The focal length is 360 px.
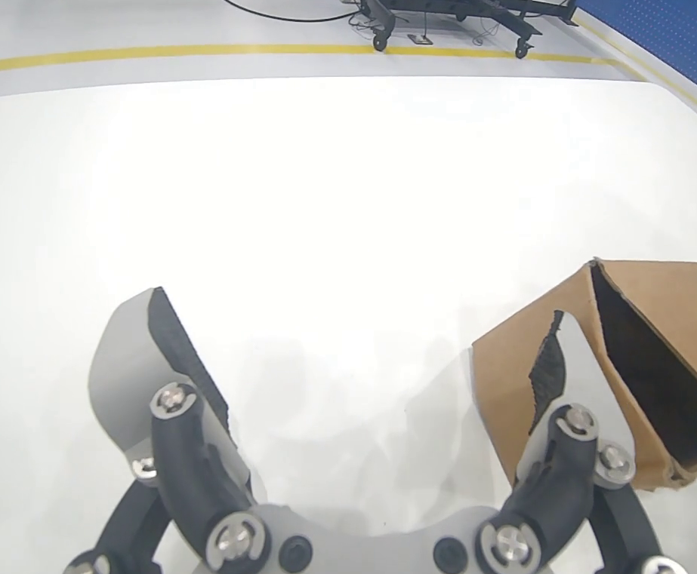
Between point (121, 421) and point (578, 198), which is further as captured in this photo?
point (578, 198)

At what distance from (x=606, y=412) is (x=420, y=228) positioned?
167mm

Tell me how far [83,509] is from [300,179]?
197 mm

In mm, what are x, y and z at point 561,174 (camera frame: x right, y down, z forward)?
(185, -98, 301)

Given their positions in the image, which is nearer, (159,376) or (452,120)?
(159,376)

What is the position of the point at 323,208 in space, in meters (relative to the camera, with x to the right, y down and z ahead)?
(-0.015, -0.048, 0.227)

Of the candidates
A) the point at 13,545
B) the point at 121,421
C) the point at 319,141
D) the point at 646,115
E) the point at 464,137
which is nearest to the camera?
the point at 121,421

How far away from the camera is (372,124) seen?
29.2cm

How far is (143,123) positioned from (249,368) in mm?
190

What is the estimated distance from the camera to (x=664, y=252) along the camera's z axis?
0.27m

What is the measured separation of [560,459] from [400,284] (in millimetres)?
141

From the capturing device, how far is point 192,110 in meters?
0.26

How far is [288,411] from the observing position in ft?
0.51

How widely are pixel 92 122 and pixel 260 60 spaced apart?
1642 millimetres

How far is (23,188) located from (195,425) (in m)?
0.21

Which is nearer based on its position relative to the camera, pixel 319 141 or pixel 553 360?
pixel 553 360

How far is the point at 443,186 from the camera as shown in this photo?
0.26 meters

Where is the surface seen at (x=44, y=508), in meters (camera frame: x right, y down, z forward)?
(-0.106, 0.076, 0.122)

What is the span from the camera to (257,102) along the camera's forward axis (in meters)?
0.28

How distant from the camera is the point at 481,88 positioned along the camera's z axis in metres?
0.37

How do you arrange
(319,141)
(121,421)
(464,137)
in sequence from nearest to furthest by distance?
(121,421) → (319,141) → (464,137)

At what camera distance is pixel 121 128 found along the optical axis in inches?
9.43

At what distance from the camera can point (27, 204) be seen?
0.19 m
